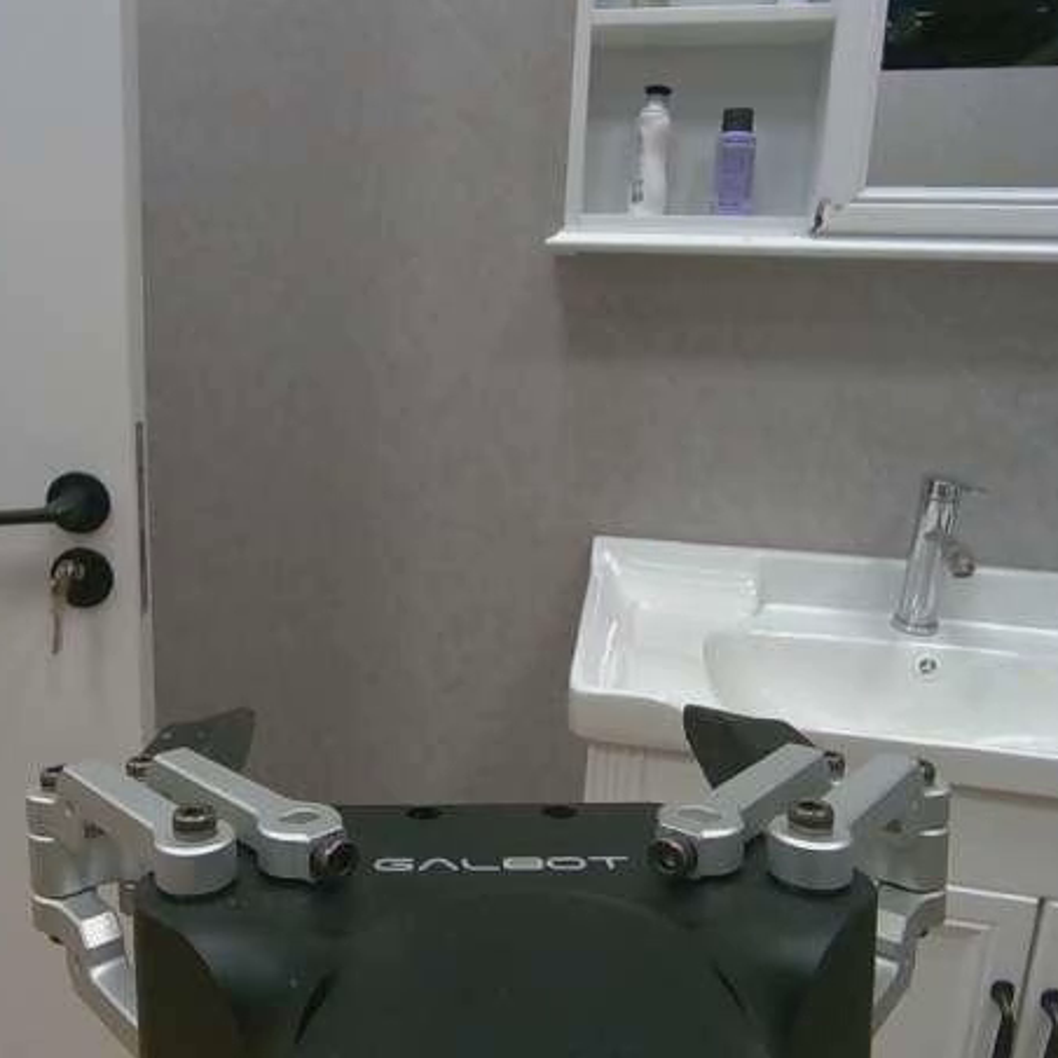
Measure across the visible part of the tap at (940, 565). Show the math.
Physical size ~ 18.5 cm
Endpoints: (924, 634), (960, 486)
Apparent size = sqrt((960 - 924)**2 + (634 - 486)**2) = 152 px
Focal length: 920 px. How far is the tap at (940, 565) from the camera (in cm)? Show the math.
Distance = focal length * physical size / apparent size = 920 * 18.5 / 152 = 112.0 cm
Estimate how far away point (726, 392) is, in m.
1.184
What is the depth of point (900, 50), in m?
0.994
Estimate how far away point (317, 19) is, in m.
1.205
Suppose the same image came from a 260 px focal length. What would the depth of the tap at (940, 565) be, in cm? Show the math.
Distance = focal length * physical size / apparent size = 260 * 18.5 / 152 = 31.6 cm
